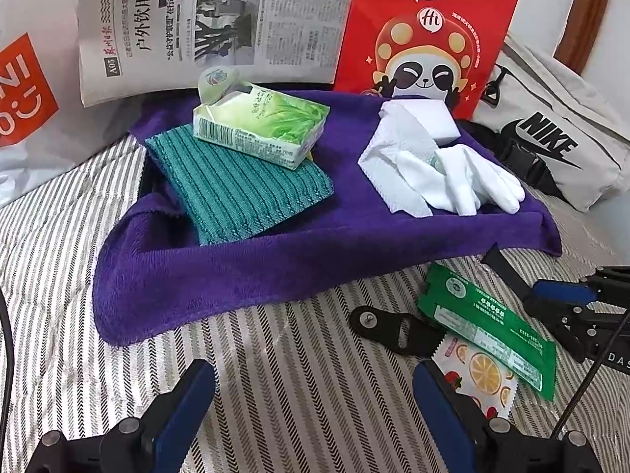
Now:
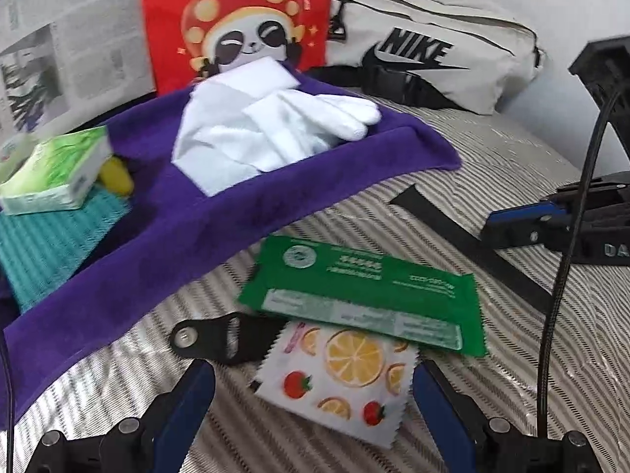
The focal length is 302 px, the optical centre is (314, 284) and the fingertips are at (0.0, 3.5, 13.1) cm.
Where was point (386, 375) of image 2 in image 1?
[501, 392]
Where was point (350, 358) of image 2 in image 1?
[483, 373]
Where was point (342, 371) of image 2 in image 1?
[479, 380]
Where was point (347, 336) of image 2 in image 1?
[482, 357]
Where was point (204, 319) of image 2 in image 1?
[383, 310]
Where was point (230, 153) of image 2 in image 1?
[408, 178]
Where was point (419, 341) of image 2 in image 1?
[520, 376]
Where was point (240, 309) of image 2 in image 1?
[412, 312]
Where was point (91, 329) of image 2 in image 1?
[280, 284]
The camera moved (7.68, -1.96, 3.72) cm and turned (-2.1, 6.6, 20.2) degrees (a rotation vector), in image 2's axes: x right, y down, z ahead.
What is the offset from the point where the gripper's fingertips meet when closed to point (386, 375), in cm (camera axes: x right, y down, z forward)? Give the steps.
Same point in image 1: (501, 392)
Lens distortion: too large to triangulate
Depth: about 12.4 cm
Right of the camera: about 3.1 cm
Down from the camera: about 3.9 cm
Offset = (right, down, depth) - fingertips = (3.1, 3.9, 12.4) - (0.0, 3.5, 13.1) = (3.1, 0.4, -0.7) cm
Is that point where the fingertips would close? maybe
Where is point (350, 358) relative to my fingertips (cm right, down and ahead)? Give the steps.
Same point in image 1: (483, 373)
Lens distortion: too large to triangulate
Depth: about 12.7 cm
Right of the camera = (x - centre x) * depth / focal length = (350 - 314) * 12.7 / 302 = 1.5 cm
Down from the camera = (y - centre y) * depth / focal length = (358 - 284) * 12.7 / 302 = 3.1 cm
Offset = (right, down, depth) - fingertips = (1.5, 3.1, 12.7) - (0.0, 3.5, 13.1) = (1.5, -0.4, -0.4) cm
Is that point where the fingertips would close? yes
